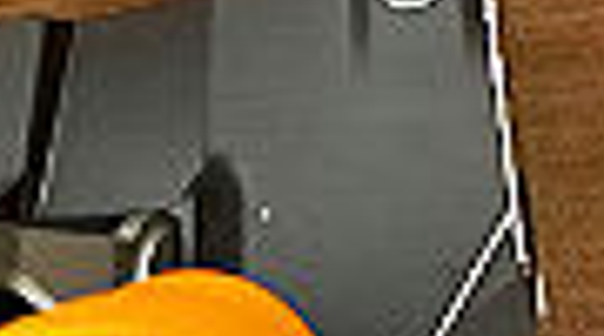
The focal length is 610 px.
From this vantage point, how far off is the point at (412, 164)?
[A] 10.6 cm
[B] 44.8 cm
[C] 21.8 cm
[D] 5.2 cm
B
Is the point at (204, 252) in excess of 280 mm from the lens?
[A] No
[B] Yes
B
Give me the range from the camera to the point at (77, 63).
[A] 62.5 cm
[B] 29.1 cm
A
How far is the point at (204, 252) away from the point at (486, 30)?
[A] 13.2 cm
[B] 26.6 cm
B
